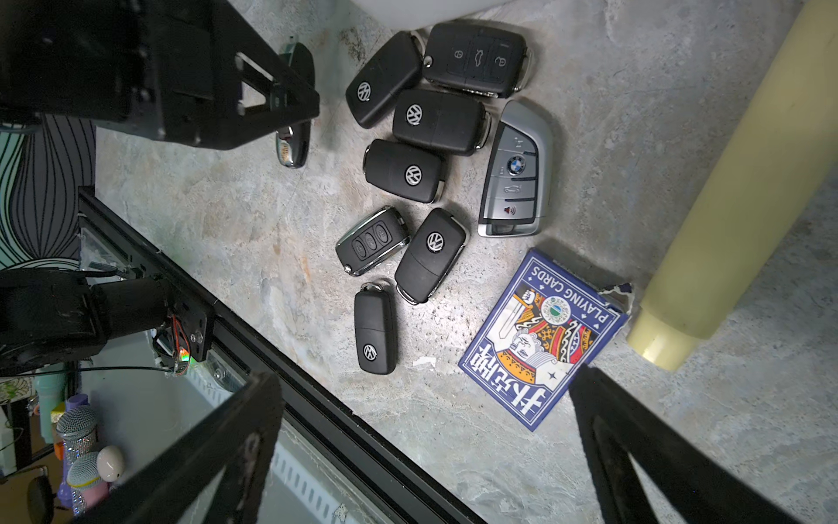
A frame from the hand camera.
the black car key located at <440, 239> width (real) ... 3.3 cm.
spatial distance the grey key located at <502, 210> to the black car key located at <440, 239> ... 4.4 cm.
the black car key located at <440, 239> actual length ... 6.6 cm.
